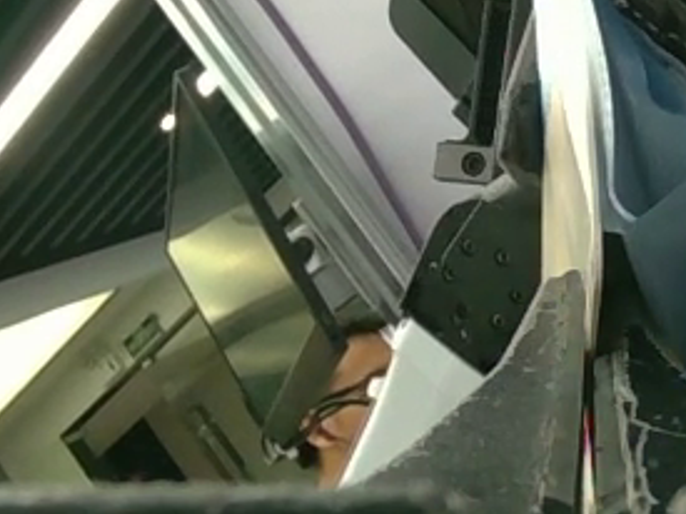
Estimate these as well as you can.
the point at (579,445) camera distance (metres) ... 0.09
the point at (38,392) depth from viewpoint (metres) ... 5.28
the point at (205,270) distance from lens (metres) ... 0.87
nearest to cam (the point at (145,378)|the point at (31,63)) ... point at (31,63)
